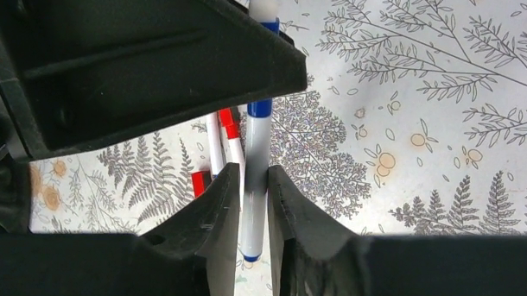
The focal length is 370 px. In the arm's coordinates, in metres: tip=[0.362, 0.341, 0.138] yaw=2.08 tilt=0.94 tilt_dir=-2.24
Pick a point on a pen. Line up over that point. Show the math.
Pen: at (254, 158)
Where the gripper would land: (253, 172)
Offset right in the picture ≈ 0.005 m
Offset up in the picture ≈ 0.006 m
Picture right, in the arm's axes = (cos(yaw), sin(yaw)) = (cos(2.08), sin(2.08)) = (-0.487, 0.873)
Picture up, in the arm's axes = (-sin(yaw), cos(yaw)) = (-0.873, -0.487)
Move = offset right × picture right + offset up × picture up = 0.005 × (-0.487, 0.873) + 0.006 × (-0.873, -0.487) = (-0.008, 0.001) m
Goal = tip + move = (0.362, 0.341) + (-0.008, 0.001) = (0.354, 0.342) m
Length of the move = √((-0.008)² + 0.001²) = 0.008 m
Lined up before the move (within 0.02 m)? 0.008 < 0.02, so yes
